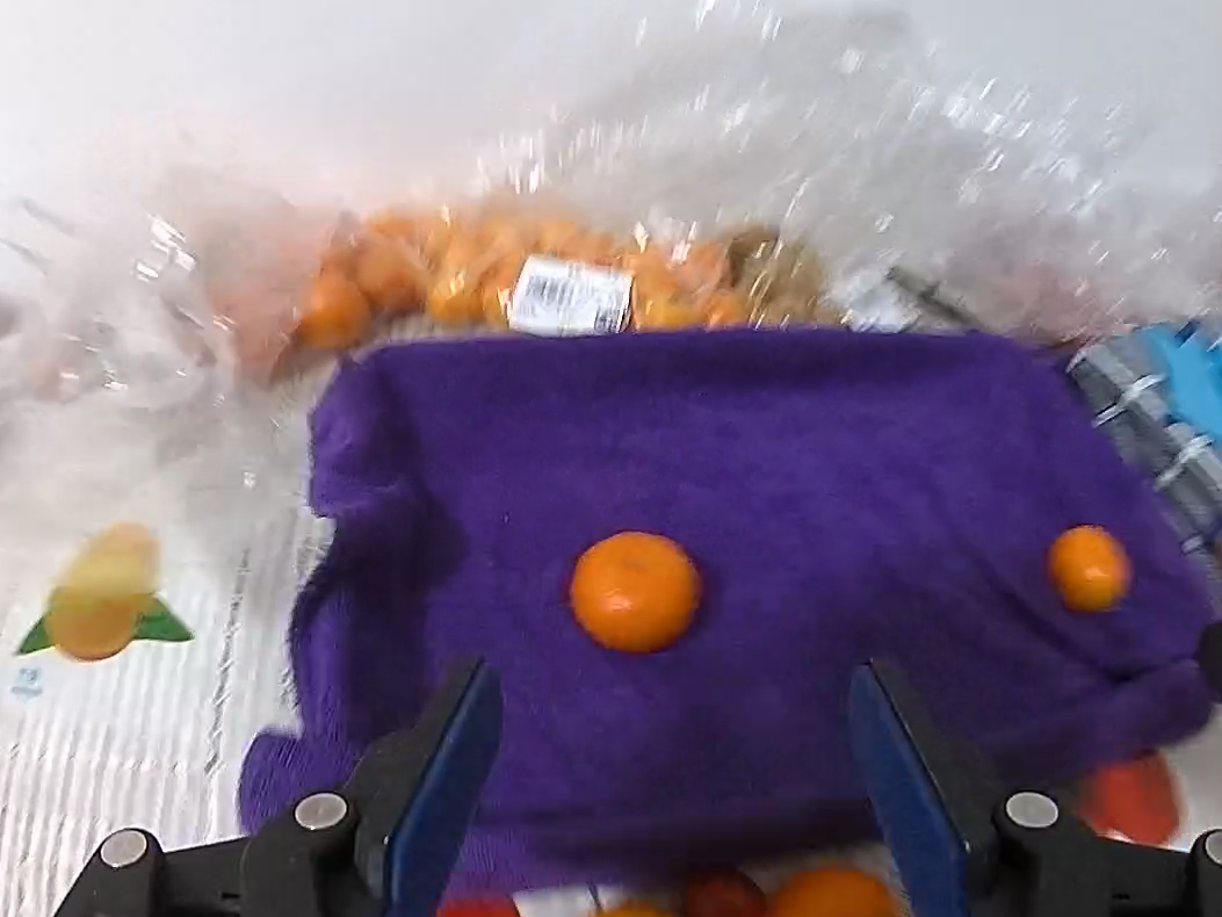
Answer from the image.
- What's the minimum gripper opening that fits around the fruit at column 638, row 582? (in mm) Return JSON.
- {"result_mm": 42}
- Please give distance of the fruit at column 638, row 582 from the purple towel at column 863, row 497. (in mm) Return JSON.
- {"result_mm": 122}
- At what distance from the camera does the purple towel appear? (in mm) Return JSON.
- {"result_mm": 299}
